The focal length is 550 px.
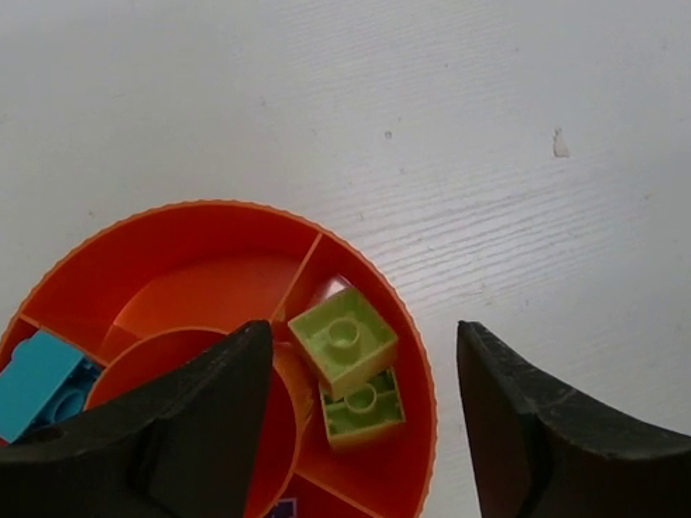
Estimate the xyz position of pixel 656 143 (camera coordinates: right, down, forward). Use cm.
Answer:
(17.2, -6.4, 29.2)

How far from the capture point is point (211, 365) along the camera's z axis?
0.112 m

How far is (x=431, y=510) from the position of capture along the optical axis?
263 millimetres

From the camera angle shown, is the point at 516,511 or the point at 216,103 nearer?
the point at 516,511

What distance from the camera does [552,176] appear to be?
29.0 cm

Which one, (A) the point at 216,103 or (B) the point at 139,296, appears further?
(A) the point at 216,103

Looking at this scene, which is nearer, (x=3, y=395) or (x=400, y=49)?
(x=3, y=395)

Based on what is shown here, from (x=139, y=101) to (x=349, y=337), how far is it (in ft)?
0.585

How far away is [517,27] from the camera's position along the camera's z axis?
304 millimetres

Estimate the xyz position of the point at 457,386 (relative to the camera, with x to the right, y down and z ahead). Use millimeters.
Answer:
(56, 64, 273)

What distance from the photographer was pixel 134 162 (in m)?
0.293

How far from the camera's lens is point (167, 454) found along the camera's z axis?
86 millimetres

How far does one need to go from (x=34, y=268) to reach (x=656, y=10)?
366 mm

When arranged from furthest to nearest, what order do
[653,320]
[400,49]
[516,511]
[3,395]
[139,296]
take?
[400,49] → [653,320] → [139,296] → [3,395] → [516,511]

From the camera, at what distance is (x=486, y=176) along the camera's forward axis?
0.290 metres

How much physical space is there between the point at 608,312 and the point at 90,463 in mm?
271

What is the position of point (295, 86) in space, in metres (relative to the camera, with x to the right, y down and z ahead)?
(-0.026, -0.092, 0.299)

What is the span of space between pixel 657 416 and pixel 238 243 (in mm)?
226

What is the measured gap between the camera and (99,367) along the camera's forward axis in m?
0.186

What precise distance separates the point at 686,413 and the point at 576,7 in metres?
0.230

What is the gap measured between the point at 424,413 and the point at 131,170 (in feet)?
0.655

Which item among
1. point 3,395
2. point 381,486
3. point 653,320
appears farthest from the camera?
point 653,320

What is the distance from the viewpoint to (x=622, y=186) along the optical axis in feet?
0.947
